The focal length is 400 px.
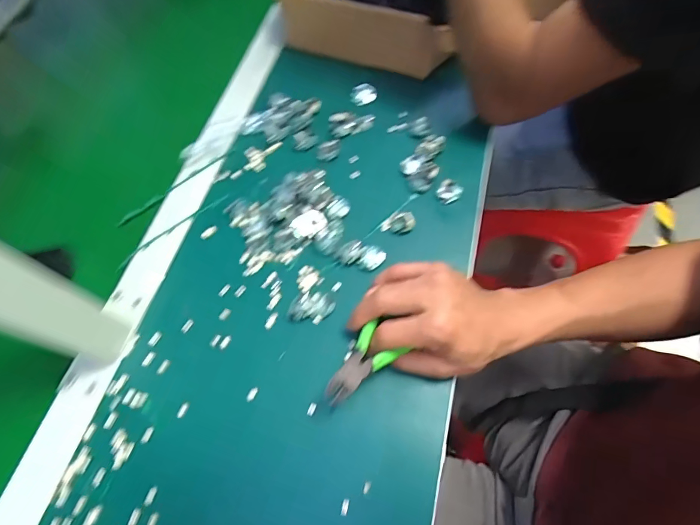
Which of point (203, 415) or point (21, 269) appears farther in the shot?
point (203, 415)

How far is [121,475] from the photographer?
1.088 feet

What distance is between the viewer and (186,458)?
0.336m

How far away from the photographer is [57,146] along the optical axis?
2.589 ft

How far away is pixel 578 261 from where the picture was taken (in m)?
0.811

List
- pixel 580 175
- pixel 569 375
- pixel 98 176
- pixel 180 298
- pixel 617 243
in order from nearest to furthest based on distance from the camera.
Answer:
1. pixel 180 298
2. pixel 569 375
3. pixel 580 175
4. pixel 617 243
5. pixel 98 176

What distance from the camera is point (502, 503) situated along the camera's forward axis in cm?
45.0

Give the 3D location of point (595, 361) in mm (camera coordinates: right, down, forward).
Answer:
(284, 115, 463)

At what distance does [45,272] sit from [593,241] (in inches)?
32.90

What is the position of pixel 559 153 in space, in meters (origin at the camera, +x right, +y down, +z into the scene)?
(0.344, -0.179, 0.657)

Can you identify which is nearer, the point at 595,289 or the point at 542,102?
the point at 595,289

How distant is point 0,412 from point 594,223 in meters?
1.183

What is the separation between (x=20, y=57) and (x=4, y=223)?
32.4 cm

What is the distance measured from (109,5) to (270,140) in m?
0.453

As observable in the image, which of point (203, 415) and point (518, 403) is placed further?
point (518, 403)

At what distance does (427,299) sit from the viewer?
0.319m

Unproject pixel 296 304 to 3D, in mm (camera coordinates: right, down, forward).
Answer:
(-52, 40, 385)

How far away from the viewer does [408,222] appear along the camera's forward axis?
417mm

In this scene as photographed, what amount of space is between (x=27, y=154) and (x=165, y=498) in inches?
30.21

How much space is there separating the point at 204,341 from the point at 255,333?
4.8 centimetres

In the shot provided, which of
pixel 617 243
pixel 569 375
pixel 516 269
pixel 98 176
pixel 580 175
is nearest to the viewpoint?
pixel 569 375

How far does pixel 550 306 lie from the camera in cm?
35.3

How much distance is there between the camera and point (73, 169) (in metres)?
0.823
